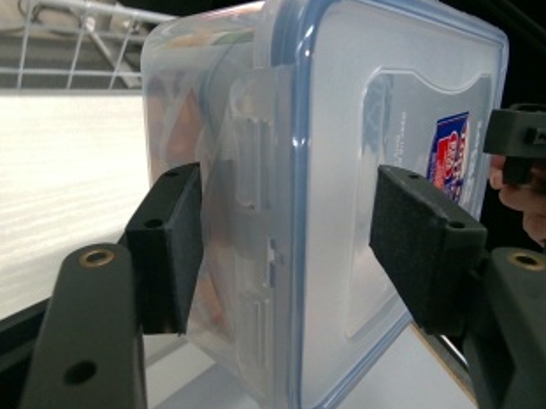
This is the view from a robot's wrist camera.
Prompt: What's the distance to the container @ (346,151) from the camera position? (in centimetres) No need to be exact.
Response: about 12 cm

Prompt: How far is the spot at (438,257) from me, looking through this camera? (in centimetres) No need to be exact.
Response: about 8 cm

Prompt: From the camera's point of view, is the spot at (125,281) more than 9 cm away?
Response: no

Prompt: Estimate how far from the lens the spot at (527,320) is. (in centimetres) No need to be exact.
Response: about 6 cm

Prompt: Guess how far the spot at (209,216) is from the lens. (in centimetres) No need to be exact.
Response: about 13 cm

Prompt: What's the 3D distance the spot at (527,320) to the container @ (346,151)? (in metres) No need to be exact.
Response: about 0.07 m

